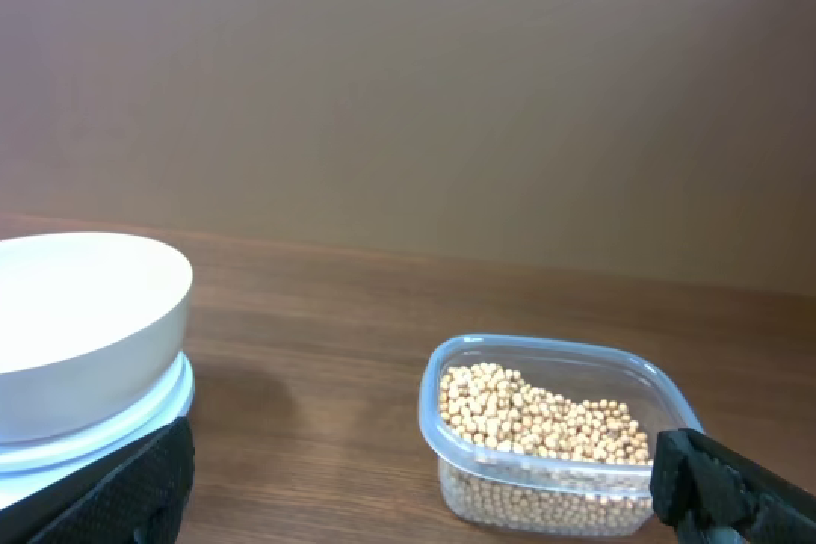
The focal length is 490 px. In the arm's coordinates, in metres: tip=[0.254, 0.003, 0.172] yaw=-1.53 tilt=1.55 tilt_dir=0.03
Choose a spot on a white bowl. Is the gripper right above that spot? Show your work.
White bowl: at (71, 299)
Spot straight below the gripper: below the picture
Error right in the picture ≈ -0.252 m
Error up in the picture ≈ 0.239 m
Picture right, in the arm's axes = (cos(yaw), sin(yaw)) = (cos(-1.53), sin(-1.53)) = (0.041, -0.999)
Picture up, in the arm's axes = (-sin(yaw), cos(yaw)) = (0.999, 0.041)
Move = error right × picture right + error up × picture up = -0.252 × (0.041, -0.999) + 0.239 × (0.999, 0.041) = (0.228, 0.262) m
Goal = tip + move = (0.254, 0.003) + (0.228, 0.262) = (0.482, 0.265) m
Distance to move = √(0.228² + 0.262²) = 0.347 m
Lined up (within 0.02 m)? 0.347 ≥ 0.02, so no
